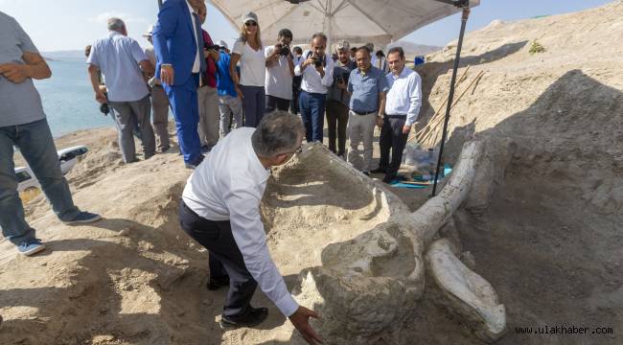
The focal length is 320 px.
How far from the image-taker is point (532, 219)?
3580 mm

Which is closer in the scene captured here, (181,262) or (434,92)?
(181,262)

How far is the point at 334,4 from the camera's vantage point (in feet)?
31.4

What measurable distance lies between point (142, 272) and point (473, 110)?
565cm

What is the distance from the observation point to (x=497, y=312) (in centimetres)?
209

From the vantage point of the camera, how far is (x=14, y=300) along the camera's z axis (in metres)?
1.82

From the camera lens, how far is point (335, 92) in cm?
497

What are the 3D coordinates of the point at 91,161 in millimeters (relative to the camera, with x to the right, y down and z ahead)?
(-4425, -222, 6445)

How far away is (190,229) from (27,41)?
1857mm

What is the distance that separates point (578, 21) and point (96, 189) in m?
8.79

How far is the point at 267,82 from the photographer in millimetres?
4562

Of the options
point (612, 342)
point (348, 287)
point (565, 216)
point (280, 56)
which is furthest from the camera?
point (280, 56)

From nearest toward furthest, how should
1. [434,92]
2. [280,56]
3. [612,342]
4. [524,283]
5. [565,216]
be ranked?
[612,342]
[524,283]
[565,216]
[280,56]
[434,92]

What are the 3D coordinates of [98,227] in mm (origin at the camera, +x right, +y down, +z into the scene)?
(-1693, 437, 2543)

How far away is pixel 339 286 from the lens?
179cm

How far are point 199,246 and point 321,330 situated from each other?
1.55 metres

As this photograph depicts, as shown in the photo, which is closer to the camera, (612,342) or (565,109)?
(612,342)

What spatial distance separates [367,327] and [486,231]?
234 centimetres

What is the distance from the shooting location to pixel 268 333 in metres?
2.06

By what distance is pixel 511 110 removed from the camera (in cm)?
488

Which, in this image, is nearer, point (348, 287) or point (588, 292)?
point (348, 287)

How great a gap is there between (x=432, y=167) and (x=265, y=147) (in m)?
4.30

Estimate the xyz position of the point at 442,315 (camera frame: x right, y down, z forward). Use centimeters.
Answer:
(94, 103, 231)
